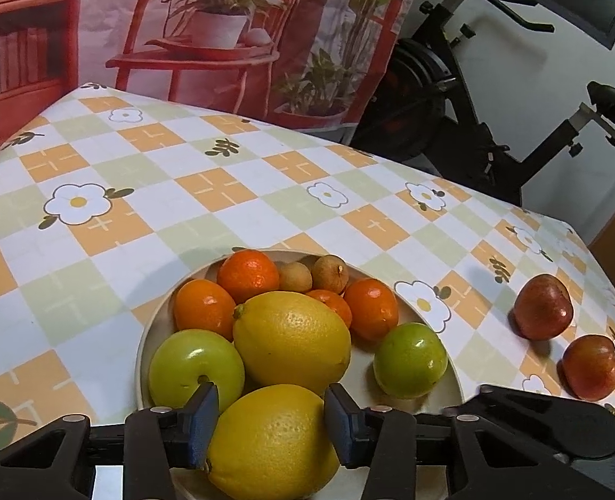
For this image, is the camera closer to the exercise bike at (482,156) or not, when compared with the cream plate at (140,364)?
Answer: no
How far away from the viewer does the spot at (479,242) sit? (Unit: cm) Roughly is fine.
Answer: 45 centimetres
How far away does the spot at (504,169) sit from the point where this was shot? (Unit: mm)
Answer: 1187 millimetres
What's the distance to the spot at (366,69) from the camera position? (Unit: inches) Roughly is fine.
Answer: 47 inches
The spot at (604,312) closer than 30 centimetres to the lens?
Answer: no
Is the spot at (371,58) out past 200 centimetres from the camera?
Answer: no
